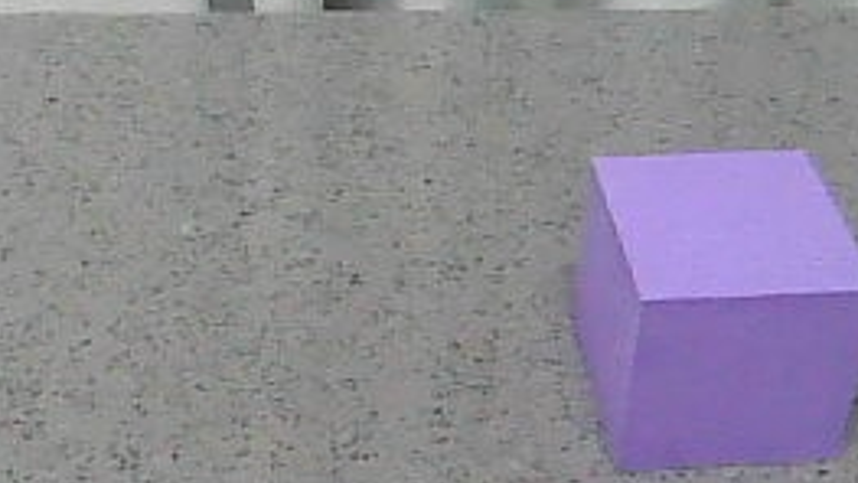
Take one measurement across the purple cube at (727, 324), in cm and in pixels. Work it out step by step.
Real size: about 8.1 cm
Endpoints: (721, 156), (733, 462)
Size in pixels = sqrt((733 - 721)^2 + (462 - 156)^2) = 306 px
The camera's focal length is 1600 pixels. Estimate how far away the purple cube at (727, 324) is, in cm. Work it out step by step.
Distance = focal length * real size / size in pixels = 1600 * 8.1 / 306 = 42.4 cm
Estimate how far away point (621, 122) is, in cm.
55.8
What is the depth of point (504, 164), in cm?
53.5
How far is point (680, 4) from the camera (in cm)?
63.1
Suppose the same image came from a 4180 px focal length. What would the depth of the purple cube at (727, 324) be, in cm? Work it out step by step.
Distance = focal length * real size / size in pixels = 4180 * 8.1 / 306 = 110.6 cm
